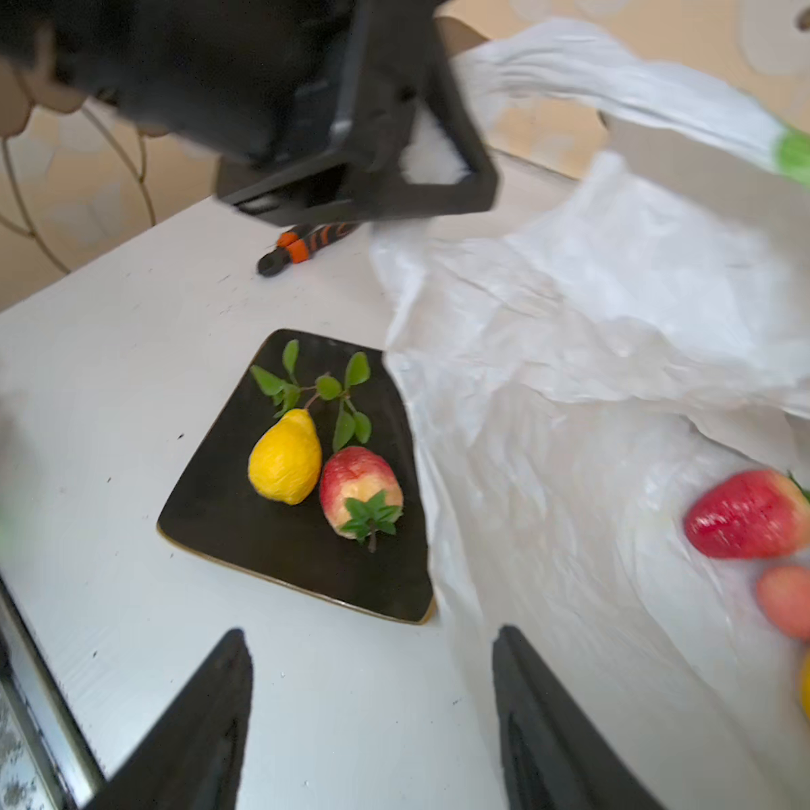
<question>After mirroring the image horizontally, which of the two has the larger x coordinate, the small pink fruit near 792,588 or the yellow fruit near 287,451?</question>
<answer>the yellow fruit</answer>
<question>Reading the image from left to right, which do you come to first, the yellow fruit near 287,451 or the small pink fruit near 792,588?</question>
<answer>the yellow fruit</answer>
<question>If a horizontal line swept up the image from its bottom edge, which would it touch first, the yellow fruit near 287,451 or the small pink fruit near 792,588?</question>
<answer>the small pink fruit</answer>
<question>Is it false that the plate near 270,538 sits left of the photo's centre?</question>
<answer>no</answer>
